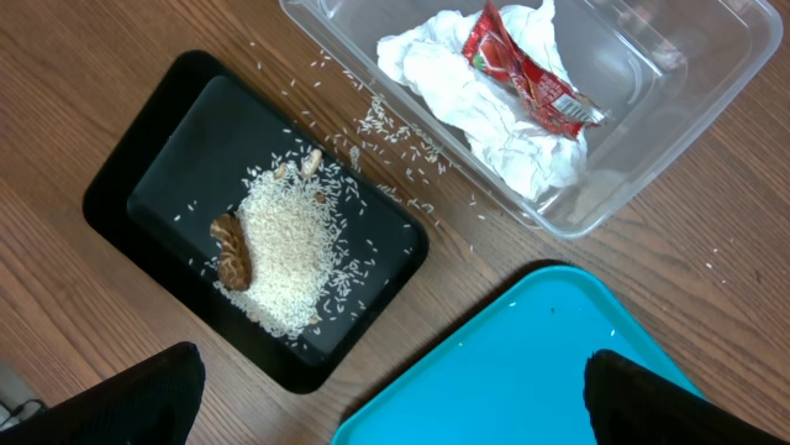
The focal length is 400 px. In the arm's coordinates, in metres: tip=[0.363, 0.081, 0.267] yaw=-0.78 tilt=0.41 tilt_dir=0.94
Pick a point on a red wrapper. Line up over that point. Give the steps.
Red wrapper: at (561, 109)
Spot straight below the gripper: (416, 248)
Gap right in the picture ≈ 0.109 m
Gap up in the picture ≈ 0.111 m
Picture right, in the arm's axes = (cos(yaw), sin(yaw)) = (cos(-0.78), sin(-0.78)) = (0.711, -0.703)
Picture up, in the arm's axes = (-sin(yaw), cos(yaw)) = (0.703, 0.711)
Move = gap right × picture right + gap up × picture up = 0.109 × (0.711, -0.703) + 0.111 × (0.703, 0.711) = (0.156, 0.002) m
Target = tip + move = (0.363, 0.081) + (0.156, 0.002) = (0.519, 0.083) m
Distance to move = √(0.156² + 0.002²) = 0.156 m
Lined up already (within 0.02 m)? 0.156 ≥ 0.02, so no
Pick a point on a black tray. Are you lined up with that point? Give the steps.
Black tray: at (204, 134)
Spot straight below the gripper: (416, 248)
Gap right in the picture ≈ -0.200 m
Gap up in the picture ≈ 0.104 m
Picture right, in the arm's axes = (cos(yaw), sin(yaw)) = (cos(-0.78), sin(-0.78)) = (0.711, -0.703)
Picture up, in the arm's axes = (-sin(yaw), cos(yaw)) = (0.703, 0.711)
Move = gap right × picture right + gap up × picture up = -0.200 × (0.711, -0.703) + 0.104 × (0.703, 0.711) = (-0.069, 0.215) m
Target = tip + move = (0.363, 0.081) + (-0.069, 0.215) = (0.294, 0.296) m
Distance to move = √((-0.069)² + 0.215²) = 0.226 m
Lined up (within 0.02 m)? 0.226 ≥ 0.02, so no
